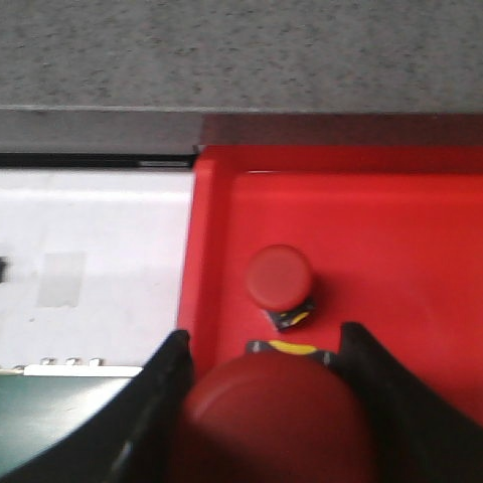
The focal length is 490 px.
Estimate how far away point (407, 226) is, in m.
0.35
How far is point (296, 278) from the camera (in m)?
0.27
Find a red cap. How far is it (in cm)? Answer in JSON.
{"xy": [279, 271], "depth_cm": 27.2}
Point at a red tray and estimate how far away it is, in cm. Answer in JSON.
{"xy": [451, 249], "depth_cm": 34.6}
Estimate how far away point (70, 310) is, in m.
0.35
